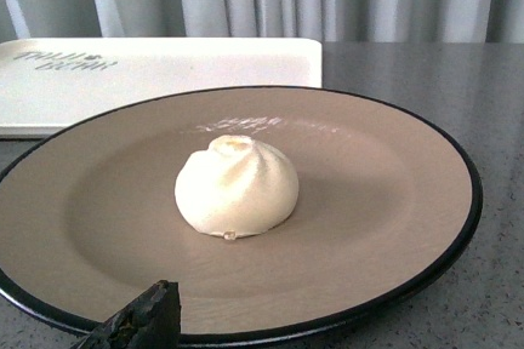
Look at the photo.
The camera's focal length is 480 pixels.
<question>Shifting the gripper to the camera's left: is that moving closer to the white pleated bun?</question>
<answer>Yes</answer>
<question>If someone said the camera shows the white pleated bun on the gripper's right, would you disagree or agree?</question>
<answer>Disagree</answer>
